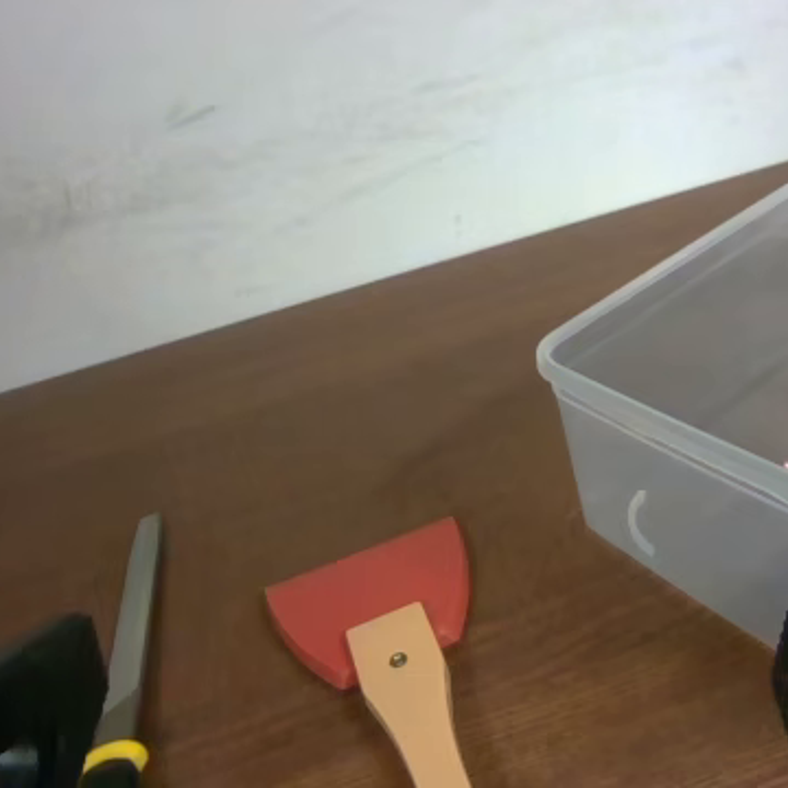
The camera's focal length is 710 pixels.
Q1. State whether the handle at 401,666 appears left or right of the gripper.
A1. left

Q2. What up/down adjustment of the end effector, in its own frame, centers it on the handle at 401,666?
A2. down 14.8 cm

